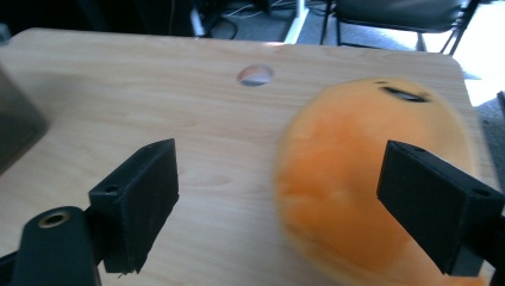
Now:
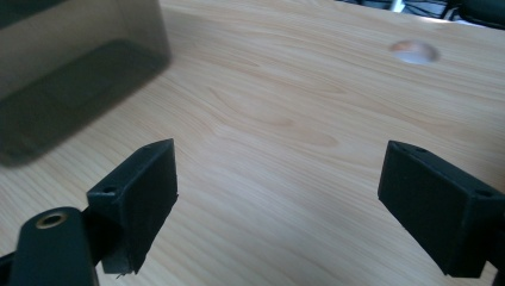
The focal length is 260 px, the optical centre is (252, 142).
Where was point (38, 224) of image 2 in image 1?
on the gripper
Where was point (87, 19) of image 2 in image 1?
out of view
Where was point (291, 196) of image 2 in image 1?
hidden
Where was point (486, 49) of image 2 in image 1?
[307, 63]
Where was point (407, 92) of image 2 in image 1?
[245, 113]
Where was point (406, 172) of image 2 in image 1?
on the gripper
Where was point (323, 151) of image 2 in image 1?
hidden
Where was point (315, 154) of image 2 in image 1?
hidden
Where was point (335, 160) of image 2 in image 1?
[182, 186]
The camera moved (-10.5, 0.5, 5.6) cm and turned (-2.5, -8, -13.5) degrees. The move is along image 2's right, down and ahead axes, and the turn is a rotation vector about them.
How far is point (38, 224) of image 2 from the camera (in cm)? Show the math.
Same point in image 1: it moves with the camera, so can't triangulate
Estimated depth ≈ 6.0 cm
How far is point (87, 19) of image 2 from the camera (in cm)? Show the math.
Same point in image 1: out of view, so can't triangulate
Estimated depth ≈ 39.5 cm
